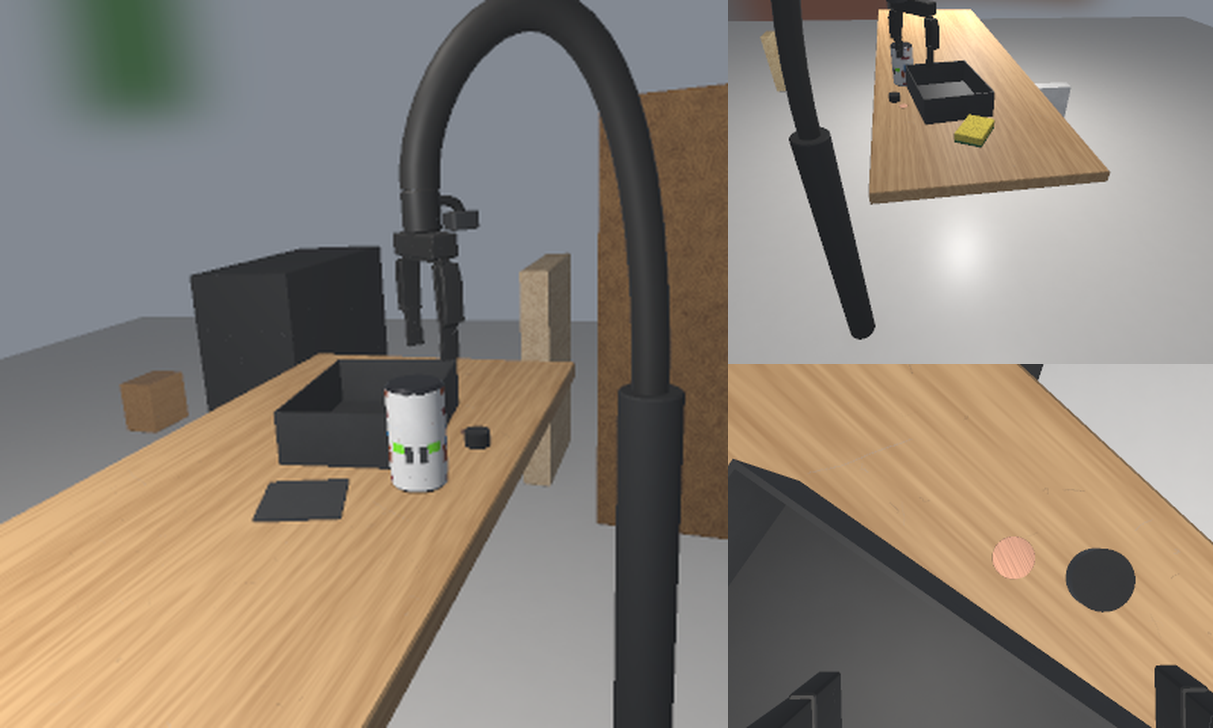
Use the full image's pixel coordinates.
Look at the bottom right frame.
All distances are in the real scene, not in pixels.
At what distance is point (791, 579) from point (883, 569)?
9.5 centimetres

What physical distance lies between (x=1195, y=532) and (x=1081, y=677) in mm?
104

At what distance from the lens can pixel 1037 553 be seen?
268 mm

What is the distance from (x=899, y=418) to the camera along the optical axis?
27.0cm

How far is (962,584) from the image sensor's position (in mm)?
269

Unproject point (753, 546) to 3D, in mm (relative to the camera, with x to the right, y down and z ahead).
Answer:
(-119, 0, 266)

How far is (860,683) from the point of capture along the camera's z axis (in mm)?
269

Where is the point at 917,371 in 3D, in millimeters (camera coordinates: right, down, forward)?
(-30, -99, 269)

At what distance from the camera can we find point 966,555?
269 mm

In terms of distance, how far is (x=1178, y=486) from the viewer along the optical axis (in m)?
1.051

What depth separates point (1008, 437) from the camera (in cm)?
26.8

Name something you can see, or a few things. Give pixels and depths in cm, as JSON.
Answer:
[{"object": "bin", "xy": [832, 610], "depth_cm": 26.9}, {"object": "cap", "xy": [1100, 579], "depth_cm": 24.7}, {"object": "coin", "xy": [1013, 557], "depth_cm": 26.6}]

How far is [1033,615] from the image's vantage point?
0.880 ft
